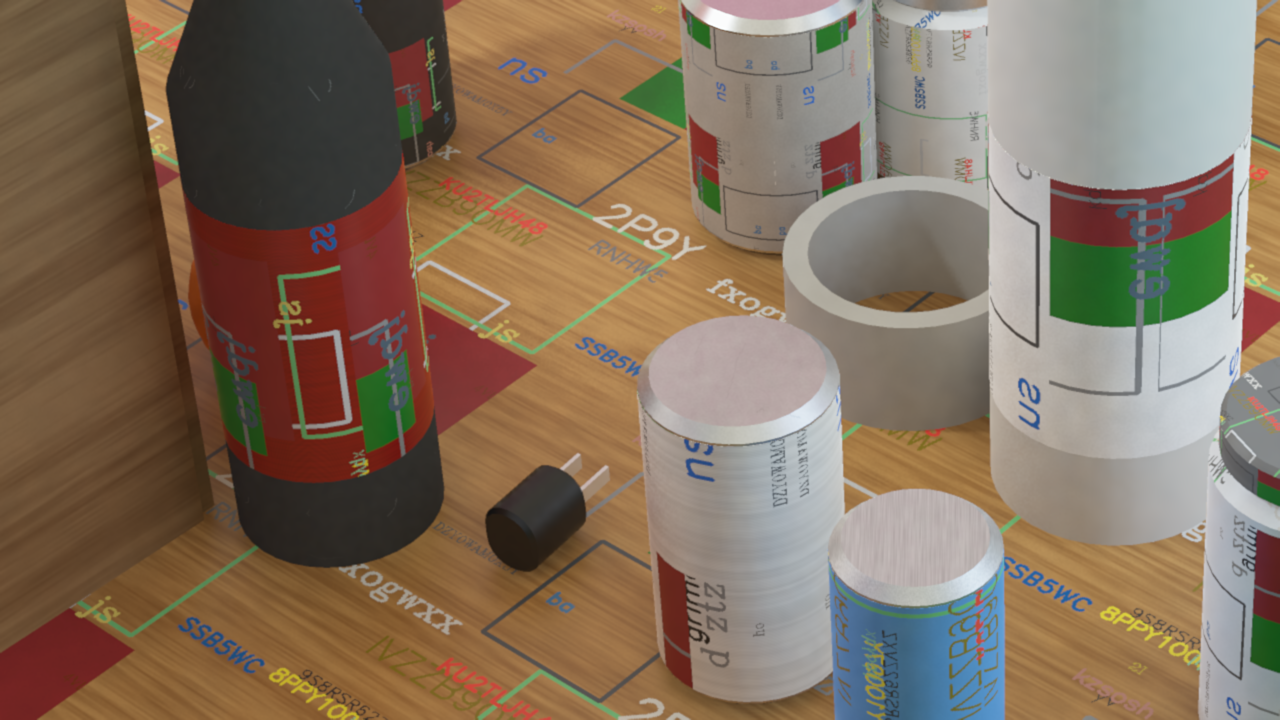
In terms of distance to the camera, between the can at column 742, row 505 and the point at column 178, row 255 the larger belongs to the point at column 178, row 255.
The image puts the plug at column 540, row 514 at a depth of 4.3 ft.
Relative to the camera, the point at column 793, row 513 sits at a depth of 4.0 ft.
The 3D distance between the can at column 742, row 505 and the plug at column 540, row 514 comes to 0.4 ft.
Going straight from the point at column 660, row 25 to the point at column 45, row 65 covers 1.4 ft.
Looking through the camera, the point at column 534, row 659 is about 4.2 ft away.
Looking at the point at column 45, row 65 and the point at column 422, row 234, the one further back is the point at column 422, row 234.
